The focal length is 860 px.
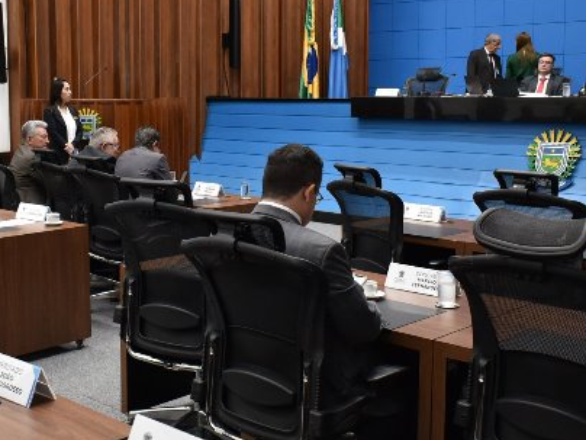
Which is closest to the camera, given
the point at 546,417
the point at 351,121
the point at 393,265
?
the point at 546,417

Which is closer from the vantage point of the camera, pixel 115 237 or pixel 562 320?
pixel 562 320

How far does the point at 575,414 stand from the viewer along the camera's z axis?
2250mm

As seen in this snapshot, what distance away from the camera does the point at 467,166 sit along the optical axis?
7.79 meters

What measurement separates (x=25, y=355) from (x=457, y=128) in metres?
4.63

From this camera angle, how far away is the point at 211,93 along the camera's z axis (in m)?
10.6

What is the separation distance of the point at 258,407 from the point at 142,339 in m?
0.92

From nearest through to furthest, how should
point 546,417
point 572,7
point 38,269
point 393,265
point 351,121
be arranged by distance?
point 546,417 < point 393,265 < point 38,269 < point 351,121 < point 572,7

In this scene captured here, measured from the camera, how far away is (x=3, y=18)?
919 cm

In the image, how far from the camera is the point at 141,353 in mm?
3321

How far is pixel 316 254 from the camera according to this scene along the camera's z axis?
240 cm

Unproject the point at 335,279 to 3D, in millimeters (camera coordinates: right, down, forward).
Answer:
(115, 162, 2389)

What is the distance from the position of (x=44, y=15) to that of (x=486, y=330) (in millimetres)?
8220

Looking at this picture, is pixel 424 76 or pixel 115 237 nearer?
pixel 115 237

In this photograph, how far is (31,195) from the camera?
624cm

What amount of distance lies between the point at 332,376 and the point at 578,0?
29.5 feet

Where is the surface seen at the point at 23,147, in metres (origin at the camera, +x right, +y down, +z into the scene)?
(-2.01, -0.54, 6.28)

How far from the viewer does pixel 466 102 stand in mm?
7653

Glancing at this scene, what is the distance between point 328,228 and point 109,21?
366 cm

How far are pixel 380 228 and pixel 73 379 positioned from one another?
1.73 metres

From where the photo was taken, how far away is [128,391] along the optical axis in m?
3.67

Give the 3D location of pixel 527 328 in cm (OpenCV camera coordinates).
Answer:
(59, 27, 228)
